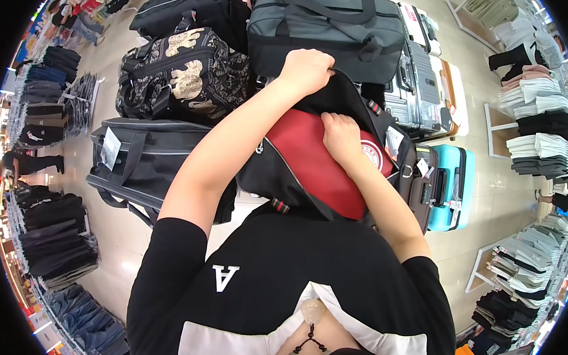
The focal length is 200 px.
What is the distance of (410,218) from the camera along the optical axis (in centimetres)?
29.2

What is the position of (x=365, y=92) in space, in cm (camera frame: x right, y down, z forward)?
(30.5, -32.1, 64.7)

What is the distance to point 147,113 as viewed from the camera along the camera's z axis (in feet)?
1.436

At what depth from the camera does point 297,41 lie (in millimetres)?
421

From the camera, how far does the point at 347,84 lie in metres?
0.331

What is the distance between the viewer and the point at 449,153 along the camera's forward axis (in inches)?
25.66

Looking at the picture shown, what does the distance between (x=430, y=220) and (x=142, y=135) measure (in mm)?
1084

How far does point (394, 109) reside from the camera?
0.609 metres

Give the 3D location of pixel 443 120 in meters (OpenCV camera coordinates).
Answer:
(0.701, -0.251, 0.630)

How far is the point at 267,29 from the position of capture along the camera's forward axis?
1.316ft

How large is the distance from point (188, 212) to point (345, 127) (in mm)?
294

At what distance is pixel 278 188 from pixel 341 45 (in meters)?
0.400

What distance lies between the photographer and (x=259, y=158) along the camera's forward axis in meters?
0.394

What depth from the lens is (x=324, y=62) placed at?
27.4 centimetres

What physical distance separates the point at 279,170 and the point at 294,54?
0.718 feet

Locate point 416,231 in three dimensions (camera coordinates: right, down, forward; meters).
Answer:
(0.232, 0.097, 0.281)

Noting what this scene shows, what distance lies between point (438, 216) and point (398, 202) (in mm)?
620
